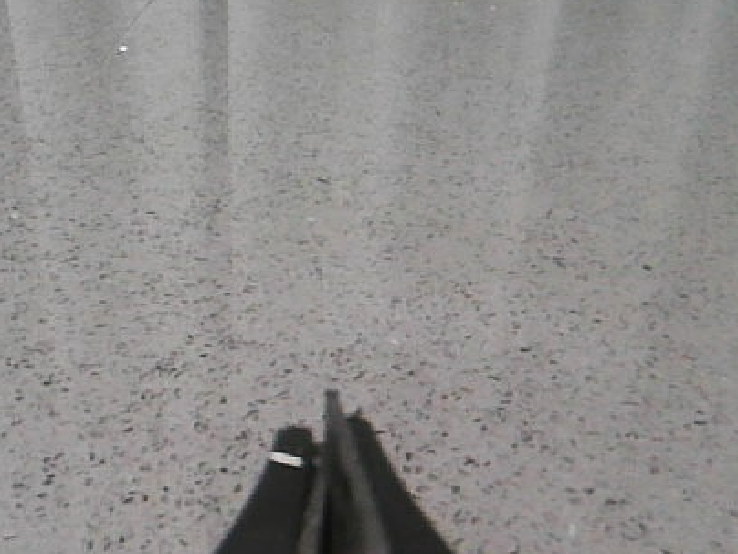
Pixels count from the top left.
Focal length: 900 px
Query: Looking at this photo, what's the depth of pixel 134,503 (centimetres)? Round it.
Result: About 20 centimetres from the camera.
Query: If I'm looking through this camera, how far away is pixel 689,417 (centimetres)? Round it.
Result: Somewhere near 25 centimetres.
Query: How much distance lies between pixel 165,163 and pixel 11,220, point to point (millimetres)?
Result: Roughly 71 millimetres in a straight line.
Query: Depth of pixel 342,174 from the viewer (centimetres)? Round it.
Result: Close to 36 centimetres.
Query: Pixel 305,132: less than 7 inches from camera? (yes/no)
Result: no
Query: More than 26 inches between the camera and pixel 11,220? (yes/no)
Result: no
